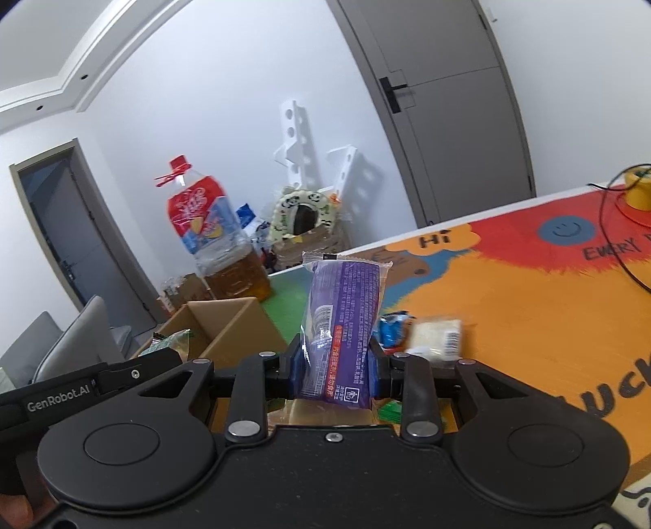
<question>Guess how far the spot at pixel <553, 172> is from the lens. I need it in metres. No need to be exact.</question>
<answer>approx. 1.3 metres</answer>
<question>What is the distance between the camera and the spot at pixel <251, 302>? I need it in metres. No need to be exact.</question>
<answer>approx. 0.3 metres</answer>
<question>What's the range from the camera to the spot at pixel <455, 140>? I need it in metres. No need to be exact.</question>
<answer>approx. 1.6 metres</answer>
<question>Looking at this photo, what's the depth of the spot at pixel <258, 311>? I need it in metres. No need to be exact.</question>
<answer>approx. 0.3 metres</answer>
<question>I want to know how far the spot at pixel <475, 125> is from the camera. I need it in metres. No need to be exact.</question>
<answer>approx. 1.5 metres</answer>
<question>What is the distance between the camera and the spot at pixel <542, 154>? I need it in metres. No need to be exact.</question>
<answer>approx. 1.3 metres</answer>
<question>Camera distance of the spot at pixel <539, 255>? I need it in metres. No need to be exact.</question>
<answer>approx. 0.3 metres</answer>
